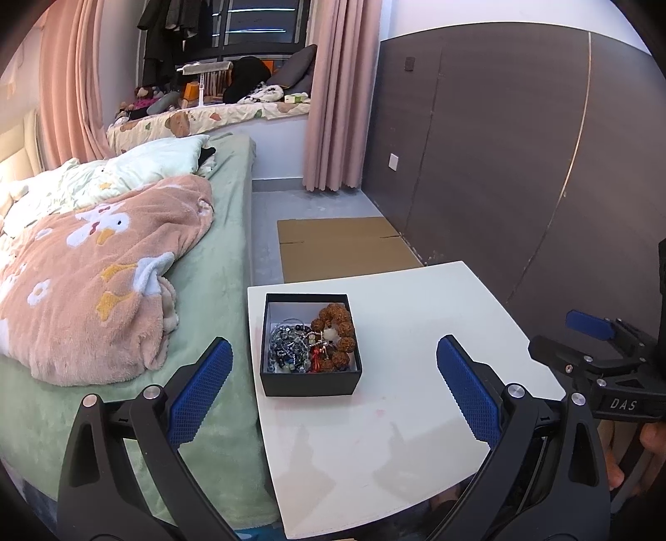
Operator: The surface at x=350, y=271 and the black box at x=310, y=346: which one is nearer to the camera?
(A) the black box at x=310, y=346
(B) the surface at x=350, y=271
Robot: (A) the black box at x=310, y=346
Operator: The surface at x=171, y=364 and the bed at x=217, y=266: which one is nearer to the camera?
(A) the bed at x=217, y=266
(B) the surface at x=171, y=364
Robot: (B) the surface at x=171, y=364
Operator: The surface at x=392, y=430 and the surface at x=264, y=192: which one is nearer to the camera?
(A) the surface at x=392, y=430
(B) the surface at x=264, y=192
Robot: (A) the surface at x=392, y=430
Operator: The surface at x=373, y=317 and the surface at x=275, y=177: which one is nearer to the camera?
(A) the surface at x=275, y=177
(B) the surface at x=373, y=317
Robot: (B) the surface at x=373, y=317
